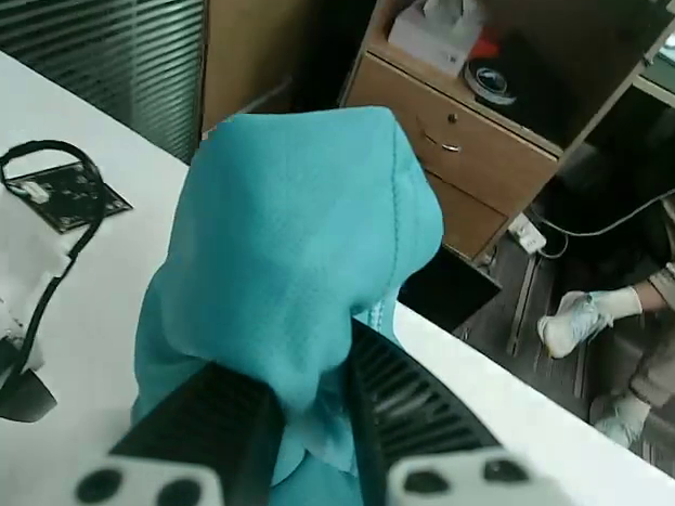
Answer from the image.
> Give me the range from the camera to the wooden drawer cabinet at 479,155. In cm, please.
119.6 cm
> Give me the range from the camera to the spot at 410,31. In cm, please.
121.8 cm
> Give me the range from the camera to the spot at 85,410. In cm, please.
34.7 cm
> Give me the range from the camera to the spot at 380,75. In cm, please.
122.0 cm
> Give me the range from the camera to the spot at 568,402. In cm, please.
139.6 cm
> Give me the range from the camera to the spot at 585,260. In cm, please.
180.6 cm
